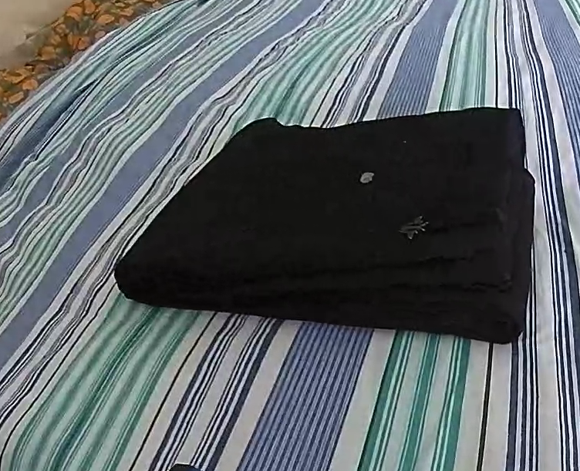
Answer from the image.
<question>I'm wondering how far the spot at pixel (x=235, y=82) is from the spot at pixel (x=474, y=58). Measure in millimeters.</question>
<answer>It comes to 350 millimetres.</answer>
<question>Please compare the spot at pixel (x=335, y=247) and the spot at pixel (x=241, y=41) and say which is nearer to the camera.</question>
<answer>The spot at pixel (x=335, y=247) is closest.</answer>
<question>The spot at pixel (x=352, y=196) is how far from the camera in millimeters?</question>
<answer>It's about 355 millimetres away.</answer>
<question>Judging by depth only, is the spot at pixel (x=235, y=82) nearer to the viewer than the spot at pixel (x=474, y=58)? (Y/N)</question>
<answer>N</answer>
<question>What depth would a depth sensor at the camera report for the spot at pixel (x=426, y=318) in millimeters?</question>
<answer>Its depth is about 288 millimetres.</answer>
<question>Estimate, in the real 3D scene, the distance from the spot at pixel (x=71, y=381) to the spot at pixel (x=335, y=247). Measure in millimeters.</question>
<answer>roughly 226 millimetres</answer>
